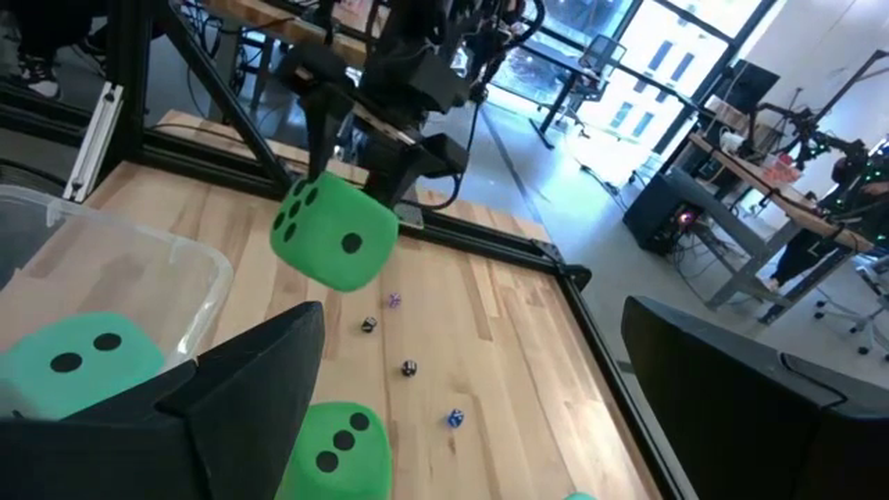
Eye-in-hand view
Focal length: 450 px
The bright green die at (90, 354): how far in front of the fingers, along the direction the hand points (meters)? A rough figure will do.
0.17
which direction should the robot hand go, and how much, to face the bright green die at (90, 354) straight on
Give it in meters. A rough figure will do.
0.26 to the left, then 0.13 down
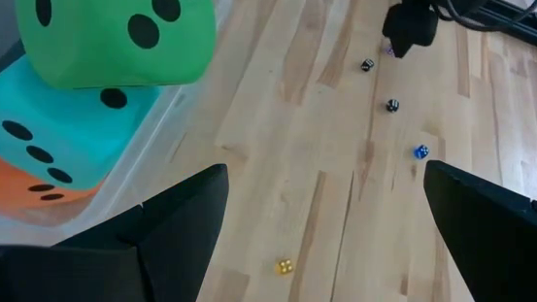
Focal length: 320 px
The bright green die at (117, 17): how far in front of the fingers, along the direction the hand points (meters)? A rough figure will do.
0.05
which direction should the robot hand go, and how much, to face the bright green die at (117, 17) straight on
Give it in meters. A rough figure will do.
0.10 to the left, then 0.05 up
